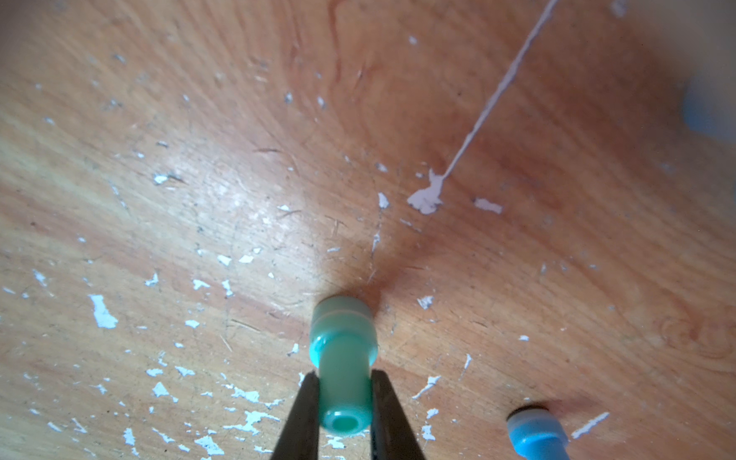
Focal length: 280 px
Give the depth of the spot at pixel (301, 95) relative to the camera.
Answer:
75 millimetres
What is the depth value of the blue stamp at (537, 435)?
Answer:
148 millimetres
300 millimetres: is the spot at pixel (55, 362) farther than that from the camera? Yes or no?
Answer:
No
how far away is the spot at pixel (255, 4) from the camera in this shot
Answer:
65 millimetres
